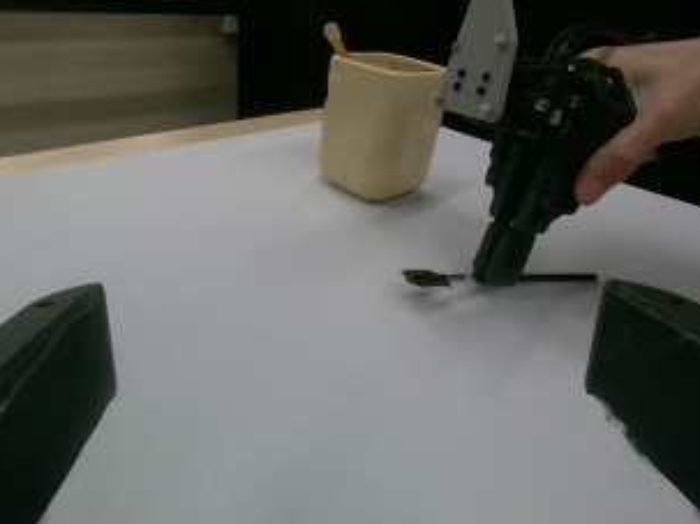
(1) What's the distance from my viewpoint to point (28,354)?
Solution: 6.6 centimeters
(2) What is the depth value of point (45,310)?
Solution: 7.6 centimeters
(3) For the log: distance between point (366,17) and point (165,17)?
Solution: 68.4 centimeters
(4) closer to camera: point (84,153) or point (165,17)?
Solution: point (84,153)
